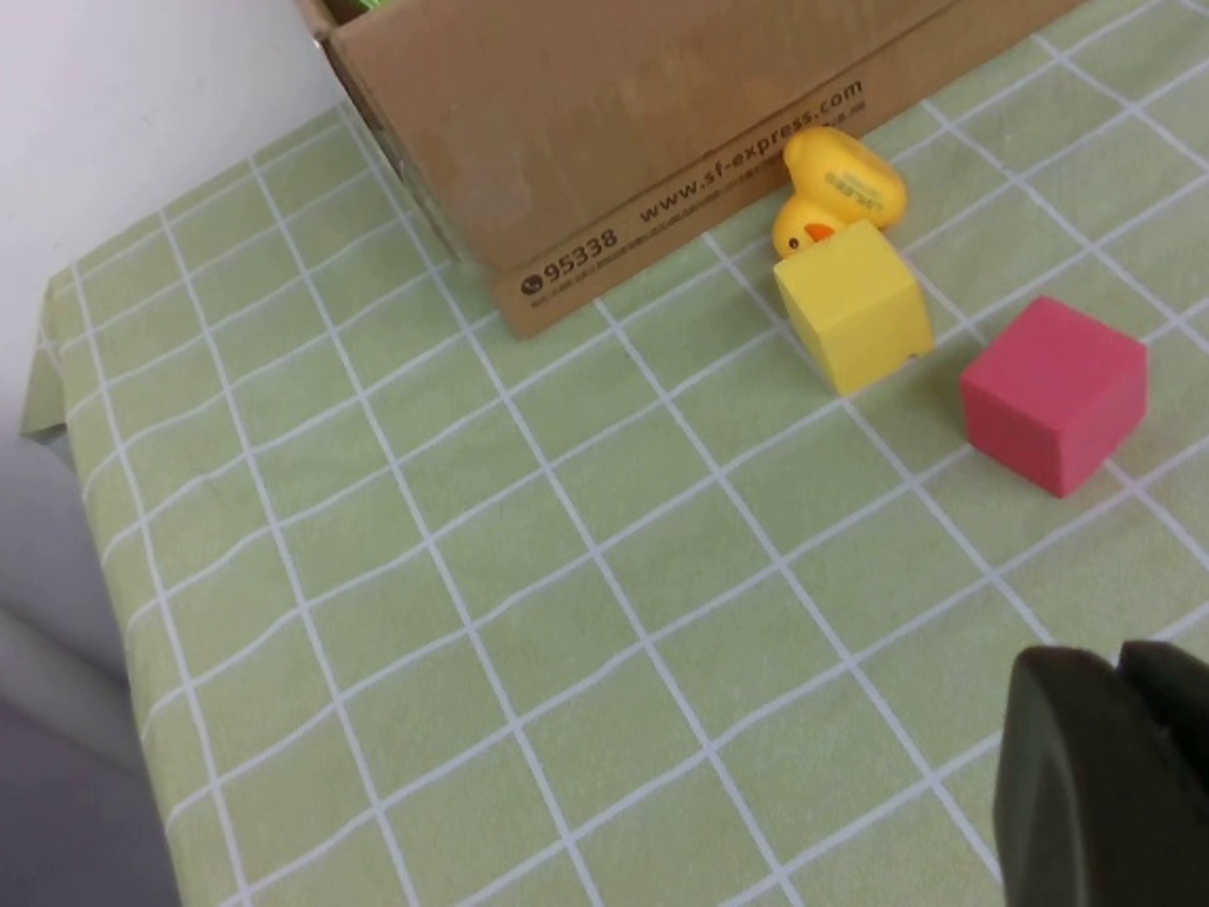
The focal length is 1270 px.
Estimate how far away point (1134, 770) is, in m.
0.088
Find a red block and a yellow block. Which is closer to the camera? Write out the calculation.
Red block: pixel (1058, 391), depth ~ 37.4 cm
Yellow block: pixel (851, 294), depth ~ 41.7 cm
Compare the depths: 37.4 < 41.7
Closer to the camera: red block
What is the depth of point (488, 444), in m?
0.478
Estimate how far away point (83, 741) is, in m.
0.766
